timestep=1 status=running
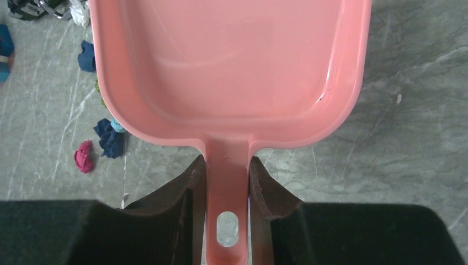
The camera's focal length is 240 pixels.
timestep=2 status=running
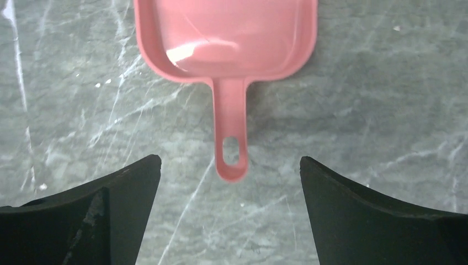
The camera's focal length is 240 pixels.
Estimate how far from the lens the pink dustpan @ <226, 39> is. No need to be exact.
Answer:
roughly 21 centimeters
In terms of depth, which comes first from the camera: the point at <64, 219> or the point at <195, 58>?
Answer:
the point at <64, 219>
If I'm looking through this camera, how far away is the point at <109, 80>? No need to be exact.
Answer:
roughly 22 centimeters
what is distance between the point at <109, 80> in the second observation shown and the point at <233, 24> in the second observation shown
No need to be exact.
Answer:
roughly 12 centimeters
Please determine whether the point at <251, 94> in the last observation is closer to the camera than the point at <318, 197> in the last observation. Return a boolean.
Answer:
false
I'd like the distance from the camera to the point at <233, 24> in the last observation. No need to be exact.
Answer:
roughly 21 centimeters
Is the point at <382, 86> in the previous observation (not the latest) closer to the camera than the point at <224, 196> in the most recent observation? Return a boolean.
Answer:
true
